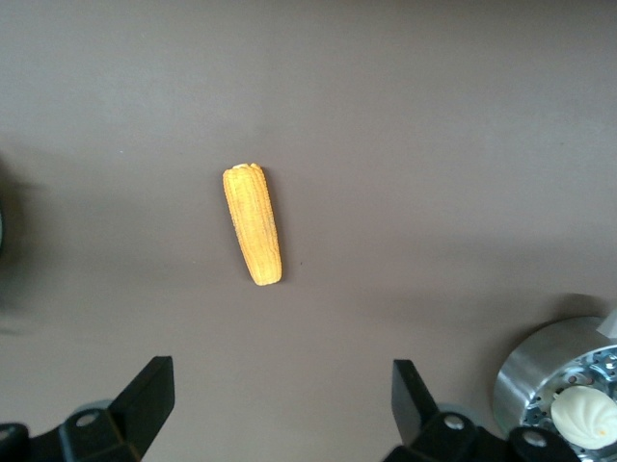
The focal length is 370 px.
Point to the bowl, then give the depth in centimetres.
(x=544, y=380), 43 cm
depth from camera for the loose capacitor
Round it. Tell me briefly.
I can't see the loose capacitor here.
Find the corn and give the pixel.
(x=254, y=236)
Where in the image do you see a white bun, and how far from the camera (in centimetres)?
(x=585, y=414), 48 cm
